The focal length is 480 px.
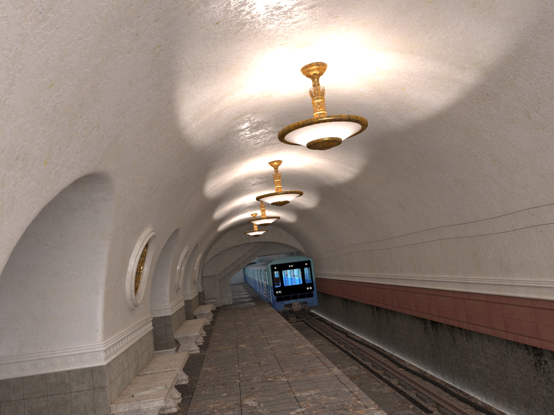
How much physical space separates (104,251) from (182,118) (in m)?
1.74

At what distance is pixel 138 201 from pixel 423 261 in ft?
21.2

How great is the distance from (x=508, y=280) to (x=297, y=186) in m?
6.97

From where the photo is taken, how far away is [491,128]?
5.74m

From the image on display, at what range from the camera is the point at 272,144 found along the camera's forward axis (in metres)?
8.65

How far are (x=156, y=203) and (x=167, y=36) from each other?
3.73 metres

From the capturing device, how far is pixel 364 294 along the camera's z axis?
1502 cm

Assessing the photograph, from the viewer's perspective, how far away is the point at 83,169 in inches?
148

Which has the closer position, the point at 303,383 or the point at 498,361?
the point at 303,383

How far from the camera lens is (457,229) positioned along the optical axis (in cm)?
819

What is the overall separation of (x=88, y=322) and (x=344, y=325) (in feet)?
47.6

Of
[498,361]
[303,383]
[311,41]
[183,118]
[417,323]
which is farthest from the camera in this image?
[417,323]

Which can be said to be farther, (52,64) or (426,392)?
(426,392)

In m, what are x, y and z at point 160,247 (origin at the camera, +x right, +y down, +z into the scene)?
(-2.17, 0.74, 8.94)

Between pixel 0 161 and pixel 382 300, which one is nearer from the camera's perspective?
pixel 0 161

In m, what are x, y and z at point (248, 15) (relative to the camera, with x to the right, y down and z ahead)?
(-0.23, -1.55, 3.86)

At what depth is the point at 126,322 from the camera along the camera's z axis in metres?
6.73

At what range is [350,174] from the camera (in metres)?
10.3

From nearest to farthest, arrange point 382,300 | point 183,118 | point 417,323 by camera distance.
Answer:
point 183,118 → point 417,323 → point 382,300

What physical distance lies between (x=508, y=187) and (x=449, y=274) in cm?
306

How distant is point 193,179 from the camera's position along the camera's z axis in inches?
316

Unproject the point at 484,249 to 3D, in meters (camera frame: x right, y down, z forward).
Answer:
(3.28, 0.67, 7.58)

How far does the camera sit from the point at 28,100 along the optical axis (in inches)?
102
